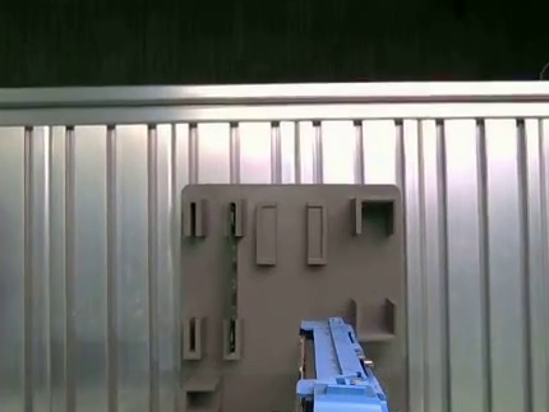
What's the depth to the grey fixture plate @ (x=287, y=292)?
468 mm
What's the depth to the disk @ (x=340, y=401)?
129 mm
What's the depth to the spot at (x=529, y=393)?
465 mm
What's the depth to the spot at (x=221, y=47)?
1335 mm
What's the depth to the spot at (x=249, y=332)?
469 mm
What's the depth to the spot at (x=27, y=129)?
504 mm
